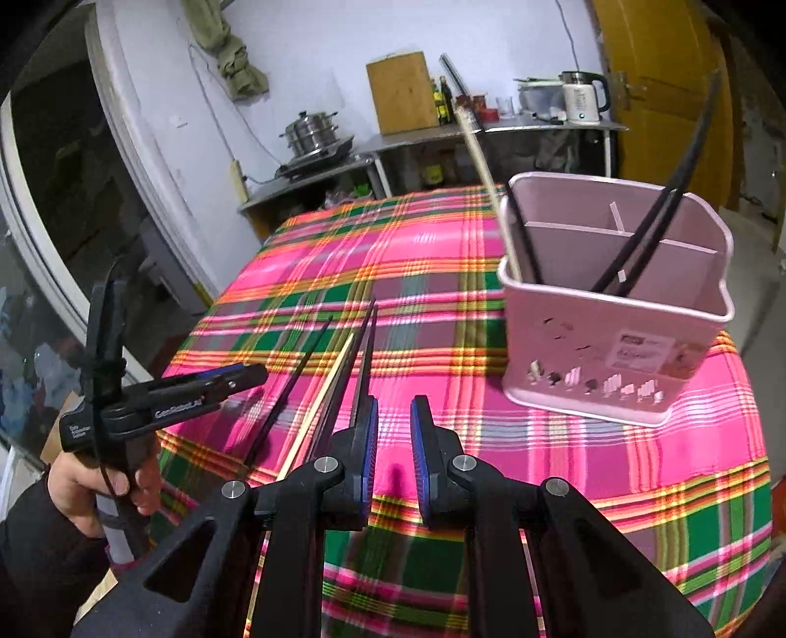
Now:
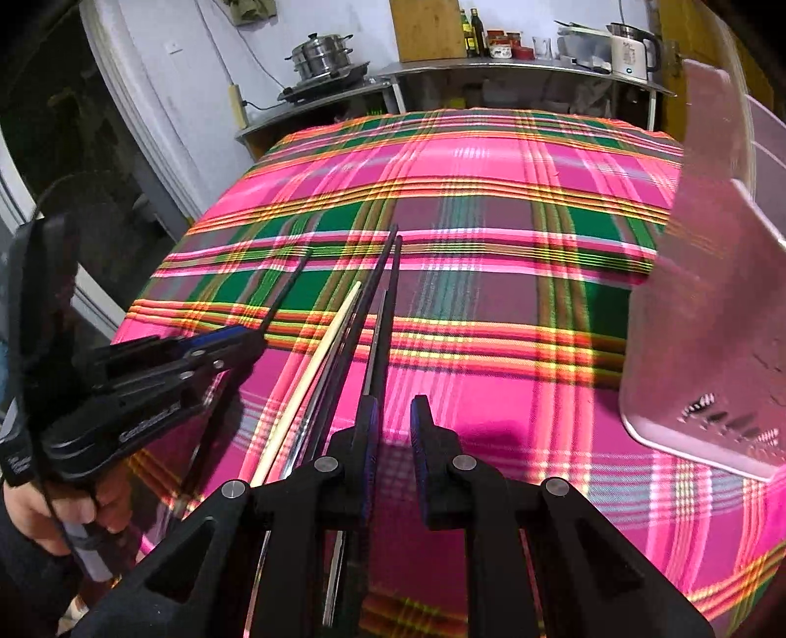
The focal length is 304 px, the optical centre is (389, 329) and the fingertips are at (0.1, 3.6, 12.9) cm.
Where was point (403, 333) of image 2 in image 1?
[378, 360]
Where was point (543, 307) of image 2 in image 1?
[458, 337]
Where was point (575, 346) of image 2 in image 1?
[475, 356]
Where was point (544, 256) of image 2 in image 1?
[463, 308]
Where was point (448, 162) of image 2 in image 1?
[409, 247]
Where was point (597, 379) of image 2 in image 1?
[487, 372]
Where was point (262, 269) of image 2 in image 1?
[288, 329]
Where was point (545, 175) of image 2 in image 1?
[474, 249]
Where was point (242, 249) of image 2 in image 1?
[270, 315]
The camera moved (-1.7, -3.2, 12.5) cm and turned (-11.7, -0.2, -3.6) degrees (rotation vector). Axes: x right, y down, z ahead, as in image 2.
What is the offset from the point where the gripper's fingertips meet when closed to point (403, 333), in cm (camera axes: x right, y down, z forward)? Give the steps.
Match in image 1: (378, 360)
Lens distortion: small
Without the rotation = (378, 360) rotated by (11.7, 0.2, 3.6) degrees = (379, 297)
Disparity in y = 297 - 333 = -36 px
Pixels from centre = 297 - 329 = -32 px
Depth = (focal length * move down - pixels from centre * move ahead) / disparity = (304 * (-3.2) - (-32) * 12.5) / (-36) = (-972.8 - (-400)) / (-36) = -572.8 / (-36) = 15.9 cm
Right of the camera = (x - centre x) * depth / focal length = (403 - 389) * 15.9 / 304 = 0.7 cm
Down from the camera = (y - centre y) * depth / focal length = (333 - 329) * 15.9 / 304 = 0.2 cm
From the fingertips = (right, down, depth) - fingertips = (0.7, 0.2, 15.9) - (0.1, 3.6, 12.9) = (0.6, -3.4, 3.0) cm
Between the fingers? no
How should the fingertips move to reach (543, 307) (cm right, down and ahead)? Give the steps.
Match in image 1: (458, 337)
Lens distortion: too large to triangulate
Estimated depth: about 14.7 cm
Right of the camera: about 8.2 cm
Down from the camera: about -1.2 cm
From the fingertips = (right, down, depth) - fingertips = (8.2, -1.2, 14.7) - (0.1, 3.6, 12.9) = (8.1, -4.8, 1.8) cm
Between the fingers? no
